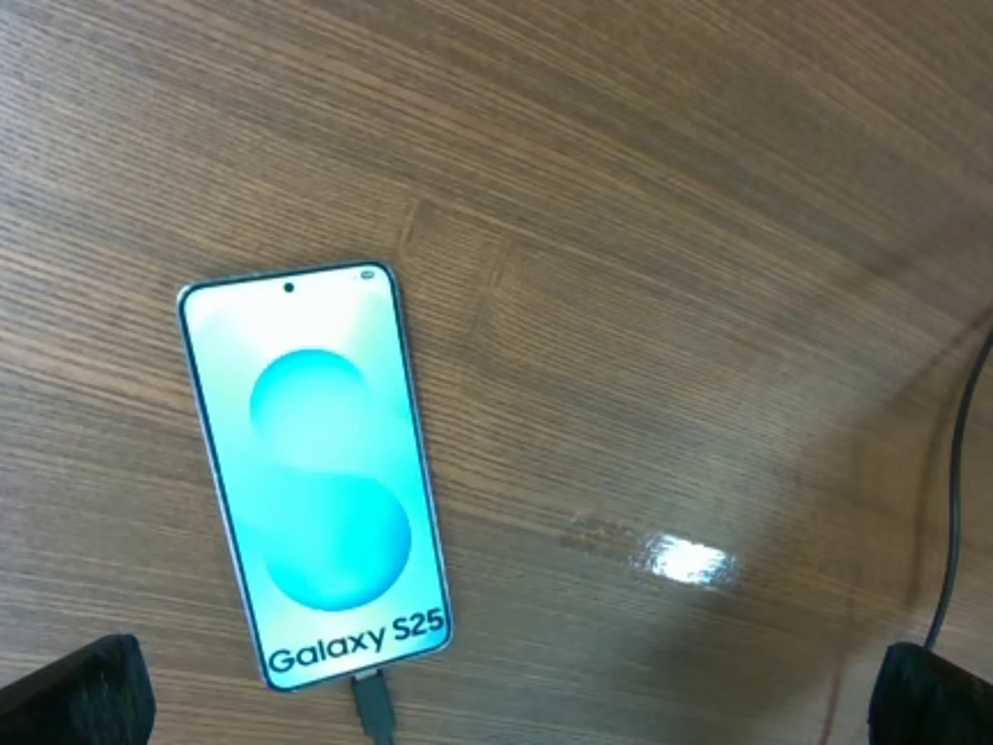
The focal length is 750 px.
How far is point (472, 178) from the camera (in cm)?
26.7
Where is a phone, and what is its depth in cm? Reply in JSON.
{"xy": [297, 334], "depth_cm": 24.7}
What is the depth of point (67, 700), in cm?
7.7
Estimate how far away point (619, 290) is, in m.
0.294
